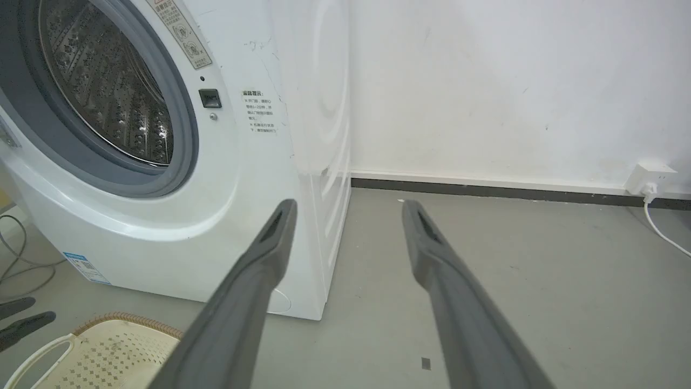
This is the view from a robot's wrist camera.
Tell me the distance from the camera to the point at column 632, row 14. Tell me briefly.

Looks like 547 mm.

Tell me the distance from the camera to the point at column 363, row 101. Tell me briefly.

Looks like 773 mm.

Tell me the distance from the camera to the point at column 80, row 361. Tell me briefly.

Looks like 418 mm.

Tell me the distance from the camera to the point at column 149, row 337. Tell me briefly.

Looks like 447 mm.

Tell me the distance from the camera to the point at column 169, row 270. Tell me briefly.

Looks like 525 mm.

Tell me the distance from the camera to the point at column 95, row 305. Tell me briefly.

Looks like 621 mm.

